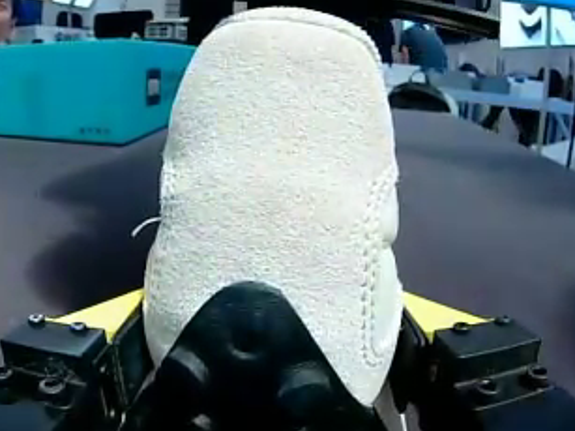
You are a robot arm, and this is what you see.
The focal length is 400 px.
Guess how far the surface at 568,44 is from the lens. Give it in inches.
Approx. 109.0 inches
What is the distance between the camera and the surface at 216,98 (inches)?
Approx. 2.7 inches
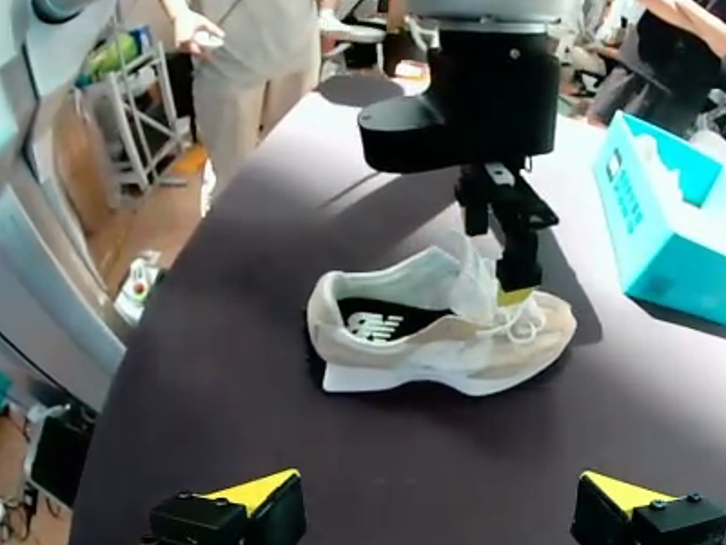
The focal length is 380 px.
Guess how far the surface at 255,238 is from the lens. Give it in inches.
Approx. 20.8 inches
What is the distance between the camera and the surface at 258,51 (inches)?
Approx. 35.2 inches
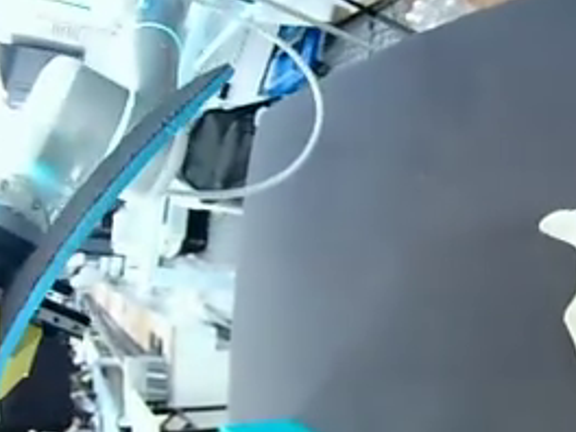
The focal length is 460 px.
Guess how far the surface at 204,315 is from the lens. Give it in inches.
Approx. 103.3 inches
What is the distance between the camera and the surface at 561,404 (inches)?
Approx. 14.0 inches
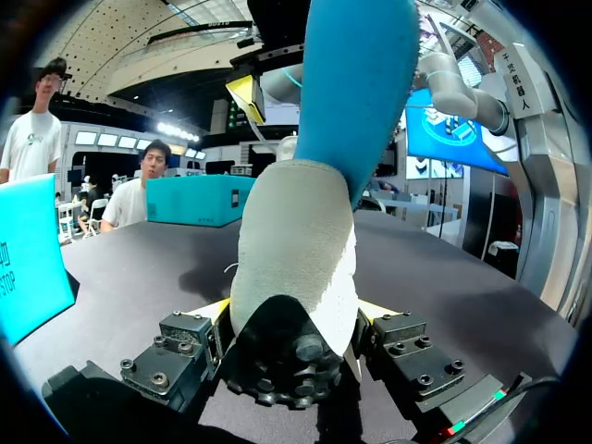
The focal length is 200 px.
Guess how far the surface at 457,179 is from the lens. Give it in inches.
Approx. 93.7 inches
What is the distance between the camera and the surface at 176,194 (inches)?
Approx. 19.3 inches
